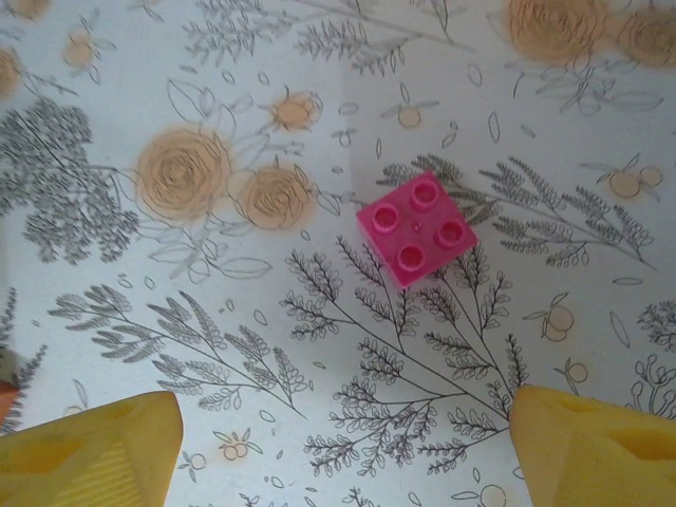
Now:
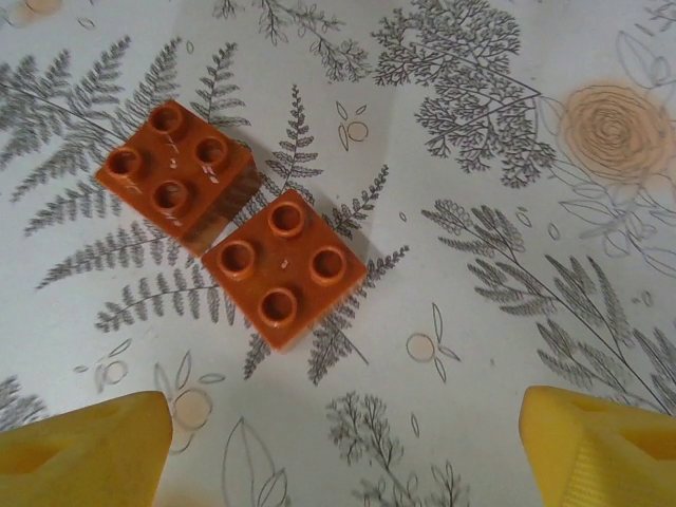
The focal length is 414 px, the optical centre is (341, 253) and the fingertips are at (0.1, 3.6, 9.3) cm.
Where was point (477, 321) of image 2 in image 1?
[109, 378]
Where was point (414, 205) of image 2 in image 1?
[42, 310]
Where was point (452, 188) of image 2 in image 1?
[66, 283]
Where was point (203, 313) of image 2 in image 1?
out of view
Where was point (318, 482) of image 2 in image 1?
out of view
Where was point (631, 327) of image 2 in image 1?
[222, 333]
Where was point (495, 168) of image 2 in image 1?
[95, 251]
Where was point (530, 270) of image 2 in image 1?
[139, 322]
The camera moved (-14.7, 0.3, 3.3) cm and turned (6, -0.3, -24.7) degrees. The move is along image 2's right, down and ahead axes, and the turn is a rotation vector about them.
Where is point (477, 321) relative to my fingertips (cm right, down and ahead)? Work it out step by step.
In image 1: (109, 378)
Lens distortion: small
Corrected for the turn = (109, 378) rotated by (-6, 0.3, 24.7) degrees = (65, 313)
Parallax in x = 65 − 477 = -412 px
Pixels from centre = 65 − 341 = -276 px
Depth = (focal length × move right − pixels from centre × move ahead) / parallax = (414 × (-14.7) − (-276) × 3.3) / (-412) = (-6085.8 − (-910.8)) / (-412) = -5175 / (-412) = 12.6 cm
Right of the camera = (x − centre x) × depth / focal length = (477 − 341) × 12.6 / 414 = 4.1 cm
Down from the camera = (y − centre y) × depth / focal length = (321 − 253) × 12.6 / 414 = 2.1 cm
From the fingertips = (right, down, depth) − fingertips = (4.1, 2.1, 12.6) − (0.1, 3.6, 9.3) = (4.0, -1.5, 3.3) cm
Between the fingers? no
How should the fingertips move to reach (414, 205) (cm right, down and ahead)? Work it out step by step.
In image 1: (42, 310)
Lens distortion: small
Corrected for the turn = (42, 310) rotated by (-6, 0.3, 24.7) degrees = (39, 222)
Parallax in x = 39 − 414 = -375 px
Pixels from centre = 39 − 341 = -302 px
Depth = (focal length × move right − pixels from centre × move ahead) / parallax = (414 × (-14.7) − (-302) × 3.3) / (-375) = (-6085.8 − (-996.6)) / (-375) = -5089.2 / (-375) = 13.6 cm
Right of the camera = (x − centre x) × depth / focal length = (414 − 341) × 13.6 / 414 = 2.4 cm
Down from the camera = (y − centre y) × depth / focal length = (205 − 253) × 13.6 / 414 = -1.6 cm
From the fingertips = (right, down, depth) − fingertips = (2.4, -1.6, 13.6) − (0.1, 3.6, 9.3) = (2.3, -5.2, 4.3) cm
Between the fingers? no
